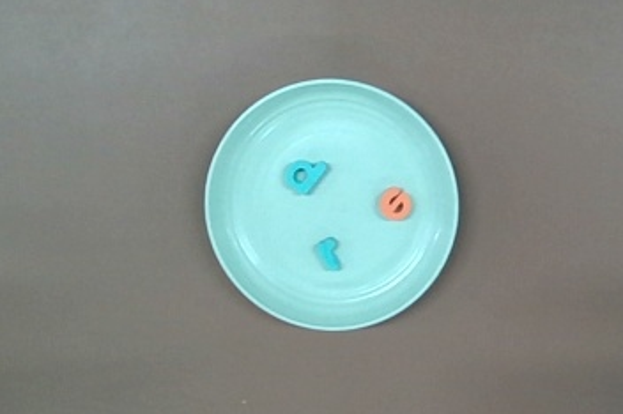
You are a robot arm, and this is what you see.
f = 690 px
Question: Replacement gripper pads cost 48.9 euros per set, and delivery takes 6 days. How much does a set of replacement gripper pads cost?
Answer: A set of replacement gripper pads costs 48.9 euros.

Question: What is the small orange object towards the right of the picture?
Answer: A letter-shaped piece

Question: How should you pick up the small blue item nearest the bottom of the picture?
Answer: Close your gripper gently across its narrow sides and lift it straight up.

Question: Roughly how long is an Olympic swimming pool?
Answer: 50 metres

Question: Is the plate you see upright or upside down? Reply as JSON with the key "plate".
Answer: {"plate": "upright"}

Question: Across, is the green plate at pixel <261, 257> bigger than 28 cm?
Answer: No.

